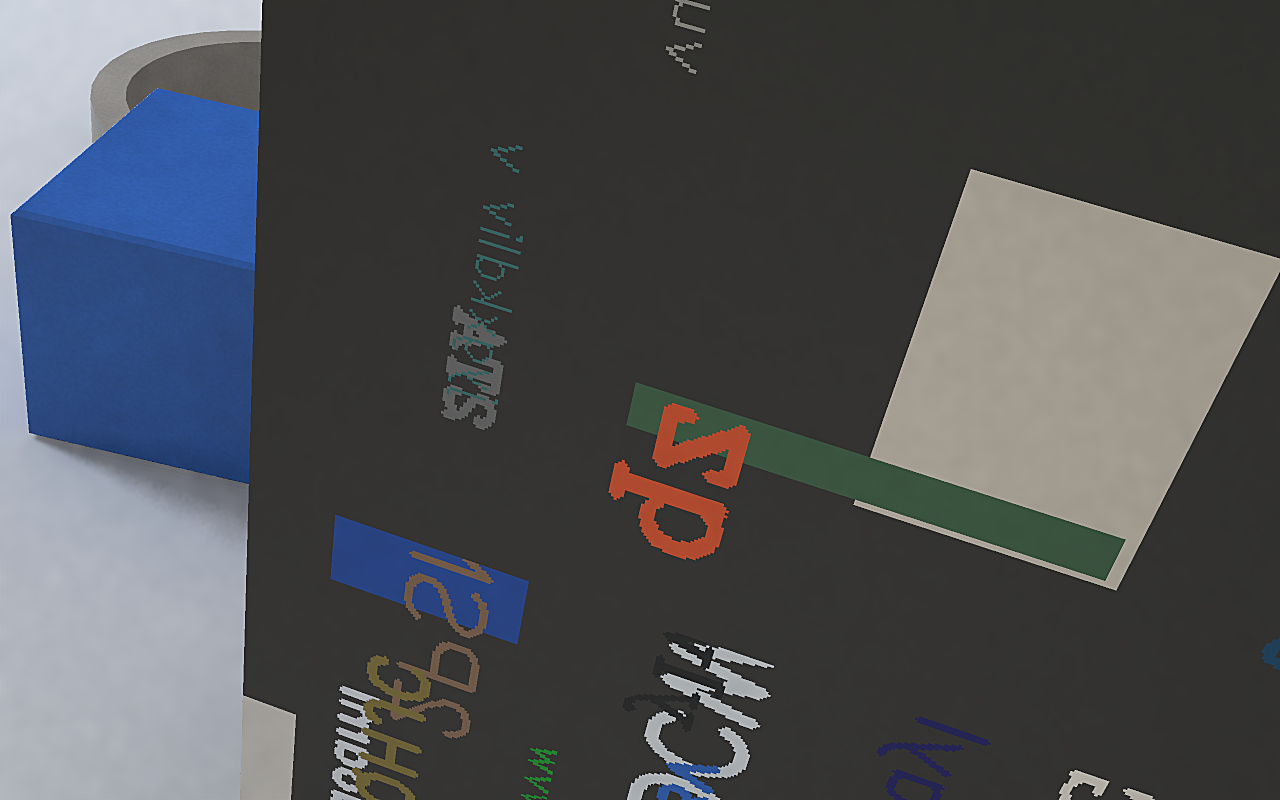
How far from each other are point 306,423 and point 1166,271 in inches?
2.91

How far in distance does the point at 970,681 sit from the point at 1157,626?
17 millimetres

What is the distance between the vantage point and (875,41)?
0.094 meters

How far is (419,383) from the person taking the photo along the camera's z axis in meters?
0.120

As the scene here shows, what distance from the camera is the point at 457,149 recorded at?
0.107 metres

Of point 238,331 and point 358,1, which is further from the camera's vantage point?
point 238,331

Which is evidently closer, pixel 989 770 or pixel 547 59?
pixel 547 59

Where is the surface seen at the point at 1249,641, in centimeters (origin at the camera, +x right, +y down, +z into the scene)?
(4.8, 1.9, 11.0)

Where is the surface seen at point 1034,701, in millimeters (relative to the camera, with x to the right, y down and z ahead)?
(34, 26, 119)

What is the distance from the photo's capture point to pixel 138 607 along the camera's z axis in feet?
0.775

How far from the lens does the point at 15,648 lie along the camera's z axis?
0.224 metres

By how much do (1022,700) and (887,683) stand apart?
0.45 inches

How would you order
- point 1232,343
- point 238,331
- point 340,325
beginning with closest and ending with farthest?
point 1232,343 < point 340,325 < point 238,331

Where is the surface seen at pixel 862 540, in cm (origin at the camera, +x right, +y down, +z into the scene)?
(1.8, 1.2, 11.6)

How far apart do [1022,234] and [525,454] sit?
0.046m

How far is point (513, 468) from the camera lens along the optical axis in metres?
0.122

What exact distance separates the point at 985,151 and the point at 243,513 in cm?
19.5

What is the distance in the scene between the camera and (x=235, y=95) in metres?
0.382

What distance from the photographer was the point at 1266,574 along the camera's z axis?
0.350 ft

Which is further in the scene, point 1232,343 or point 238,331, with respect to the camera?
point 238,331

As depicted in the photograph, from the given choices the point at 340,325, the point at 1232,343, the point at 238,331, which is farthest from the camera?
the point at 238,331

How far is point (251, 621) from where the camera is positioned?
14.2 centimetres

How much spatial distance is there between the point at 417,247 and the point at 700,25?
31mm
